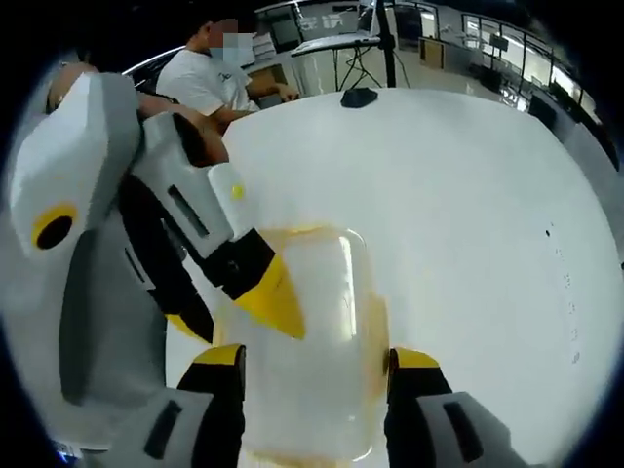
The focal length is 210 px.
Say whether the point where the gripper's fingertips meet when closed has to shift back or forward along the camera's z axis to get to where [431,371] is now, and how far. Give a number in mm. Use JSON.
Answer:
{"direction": "back", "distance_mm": 59}

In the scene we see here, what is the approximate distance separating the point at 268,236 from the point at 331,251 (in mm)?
83

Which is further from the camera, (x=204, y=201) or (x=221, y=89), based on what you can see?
(x=221, y=89)

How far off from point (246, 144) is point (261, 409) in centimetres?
45.6

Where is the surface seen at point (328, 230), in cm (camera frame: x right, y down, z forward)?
(1.7, -2.1, 23.6)

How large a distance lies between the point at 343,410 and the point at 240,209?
18.6cm

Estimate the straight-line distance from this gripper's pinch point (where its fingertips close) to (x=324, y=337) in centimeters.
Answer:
6.2

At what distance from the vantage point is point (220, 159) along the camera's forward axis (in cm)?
8.7

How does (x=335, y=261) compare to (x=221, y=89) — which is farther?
(x=221, y=89)

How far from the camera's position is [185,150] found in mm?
65

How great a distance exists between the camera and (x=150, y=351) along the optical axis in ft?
0.694

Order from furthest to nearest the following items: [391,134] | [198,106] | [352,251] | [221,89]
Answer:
[221,89] → [198,106] → [391,134] → [352,251]

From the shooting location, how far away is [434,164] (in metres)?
0.253

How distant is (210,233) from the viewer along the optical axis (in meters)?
0.075

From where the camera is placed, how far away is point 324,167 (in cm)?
29.1

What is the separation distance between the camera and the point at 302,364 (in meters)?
0.174

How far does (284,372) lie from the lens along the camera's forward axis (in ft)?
0.568

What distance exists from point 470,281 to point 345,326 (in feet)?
0.472

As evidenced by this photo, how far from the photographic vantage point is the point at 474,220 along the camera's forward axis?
200 millimetres

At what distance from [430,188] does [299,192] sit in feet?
0.591

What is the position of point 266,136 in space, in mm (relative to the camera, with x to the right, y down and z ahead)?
(-97, -234, 379)

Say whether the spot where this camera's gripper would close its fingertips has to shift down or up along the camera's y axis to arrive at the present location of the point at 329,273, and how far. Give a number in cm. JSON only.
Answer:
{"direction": "up", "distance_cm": 3.0}

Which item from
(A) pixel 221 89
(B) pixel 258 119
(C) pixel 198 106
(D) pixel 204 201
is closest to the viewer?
(D) pixel 204 201

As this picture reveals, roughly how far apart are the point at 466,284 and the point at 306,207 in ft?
0.701

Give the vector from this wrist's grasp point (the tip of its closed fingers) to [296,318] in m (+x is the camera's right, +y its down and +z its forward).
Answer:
(-0.020, -0.016, -0.016)

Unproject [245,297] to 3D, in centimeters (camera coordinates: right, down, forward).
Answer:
(-3.1, 2.3, 9.0)
